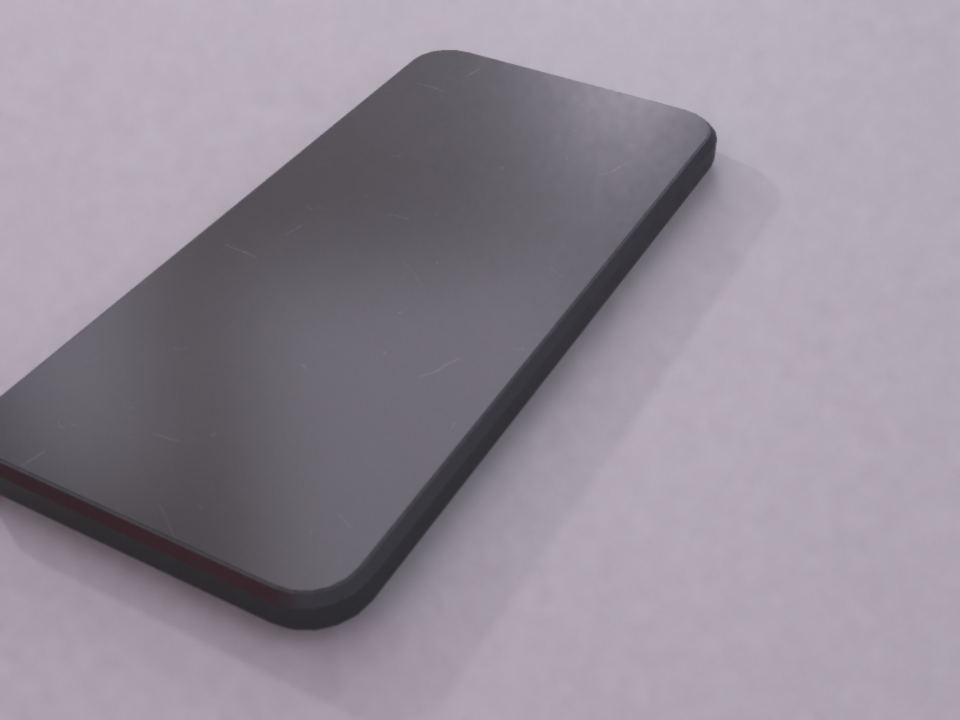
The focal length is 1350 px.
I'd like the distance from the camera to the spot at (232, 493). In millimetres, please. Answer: 211 mm.
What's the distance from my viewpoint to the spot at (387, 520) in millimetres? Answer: 207 mm.
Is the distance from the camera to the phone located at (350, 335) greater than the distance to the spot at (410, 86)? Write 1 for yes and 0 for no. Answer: 0
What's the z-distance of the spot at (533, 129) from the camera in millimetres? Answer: 295 mm.
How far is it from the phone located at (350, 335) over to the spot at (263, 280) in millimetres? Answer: 24 mm.
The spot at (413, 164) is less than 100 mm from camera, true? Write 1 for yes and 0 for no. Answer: 0
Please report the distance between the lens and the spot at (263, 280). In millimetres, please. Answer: 253 mm.
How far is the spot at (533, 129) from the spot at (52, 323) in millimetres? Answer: 110 mm.
